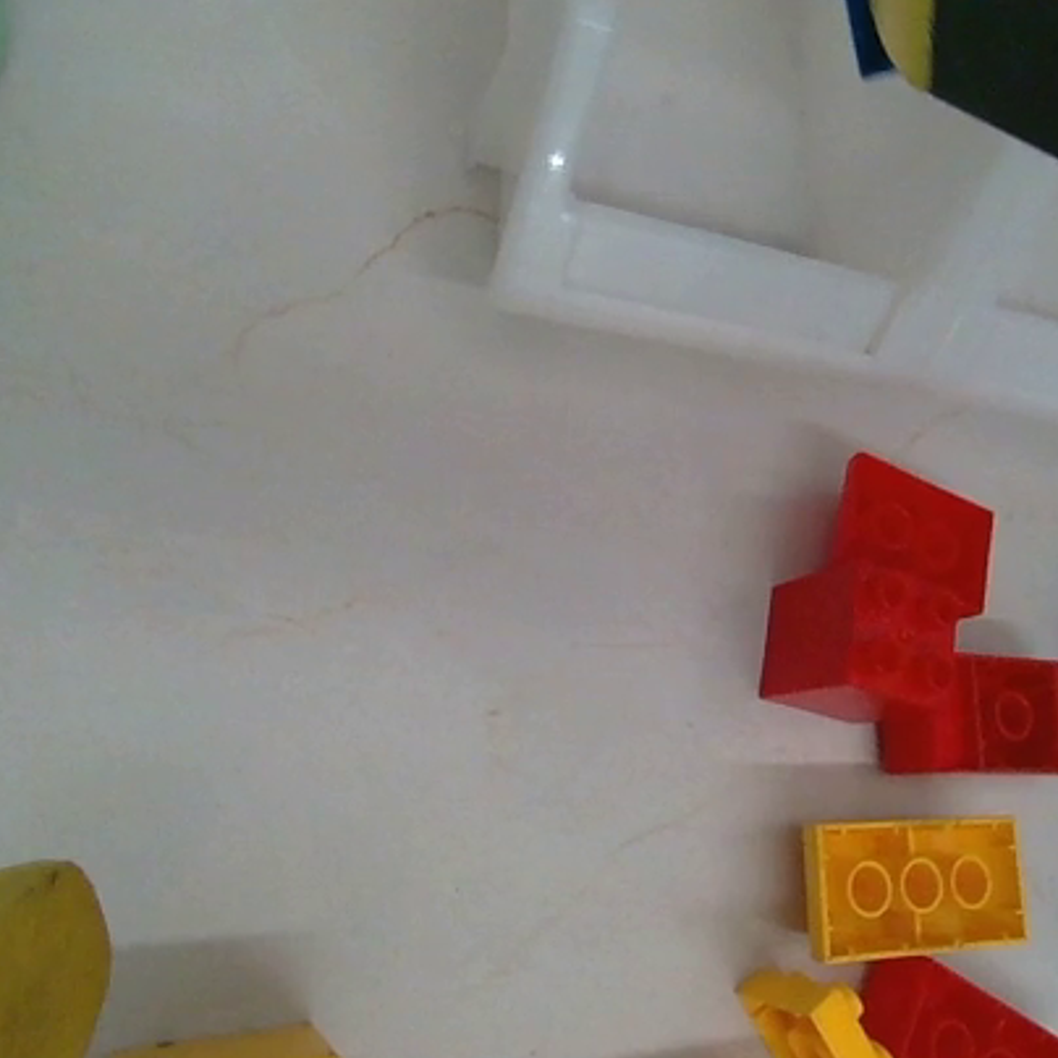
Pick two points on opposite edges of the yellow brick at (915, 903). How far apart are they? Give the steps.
True size ≈ 3.2 cm
Edge pixels: (909, 821), (919, 954)
Apparent size = √((919 − 909)² + (954 − 821)²) = 133 px
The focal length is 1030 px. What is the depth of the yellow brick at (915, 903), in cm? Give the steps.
Depth = focal length × true size / apparent size = 1030 × 3.2 / 133 = 24.8 cm
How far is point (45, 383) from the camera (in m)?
0.220
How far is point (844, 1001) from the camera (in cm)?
22.6
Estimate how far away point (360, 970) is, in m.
0.217
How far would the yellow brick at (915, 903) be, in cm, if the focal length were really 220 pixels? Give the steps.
Depth = focal length × true size / apparent size = 220 × 3.2 / 133 = 5.3 cm
